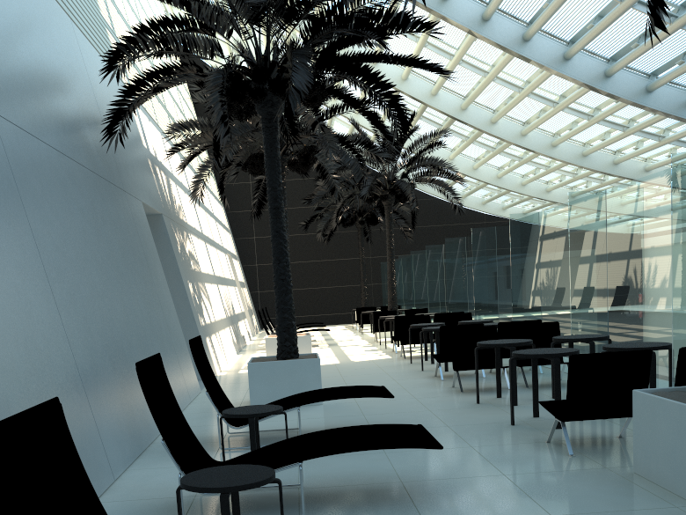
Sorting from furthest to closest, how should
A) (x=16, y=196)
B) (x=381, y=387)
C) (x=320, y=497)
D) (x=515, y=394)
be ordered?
1. (x=515, y=394)
2. (x=381, y=387)
3. (x=16, y=196)
4. (x=320, y=497)

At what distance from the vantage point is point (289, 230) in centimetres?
3571

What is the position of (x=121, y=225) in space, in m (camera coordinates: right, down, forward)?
(-2.99, -0.42, 10.47)

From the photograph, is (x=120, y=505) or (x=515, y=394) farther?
(x=515, y=394)

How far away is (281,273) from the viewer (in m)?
11.0

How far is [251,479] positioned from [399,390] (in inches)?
292

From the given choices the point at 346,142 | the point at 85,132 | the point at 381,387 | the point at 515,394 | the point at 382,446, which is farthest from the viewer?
the point at 346,142

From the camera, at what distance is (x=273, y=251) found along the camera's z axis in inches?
435

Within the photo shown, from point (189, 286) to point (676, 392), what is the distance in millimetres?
11104

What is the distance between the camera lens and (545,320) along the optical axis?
1327 cm

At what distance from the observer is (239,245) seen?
1399 inches

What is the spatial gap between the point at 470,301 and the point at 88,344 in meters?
13.0

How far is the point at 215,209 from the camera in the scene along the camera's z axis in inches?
1154

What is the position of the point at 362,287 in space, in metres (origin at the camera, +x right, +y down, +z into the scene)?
(0.83, 1.28, 32.62)

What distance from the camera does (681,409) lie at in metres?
5.12

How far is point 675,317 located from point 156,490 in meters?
5.30

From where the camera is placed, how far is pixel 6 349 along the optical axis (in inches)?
201

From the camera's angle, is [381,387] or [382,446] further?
[381,387]

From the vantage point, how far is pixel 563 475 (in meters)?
5.85

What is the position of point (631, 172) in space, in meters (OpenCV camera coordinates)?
(8.46, -2.41, 23.70)

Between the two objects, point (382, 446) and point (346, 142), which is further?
point (346, 142)

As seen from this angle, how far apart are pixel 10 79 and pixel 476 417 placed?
5.92 meters

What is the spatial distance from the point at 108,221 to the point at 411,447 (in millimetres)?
6003
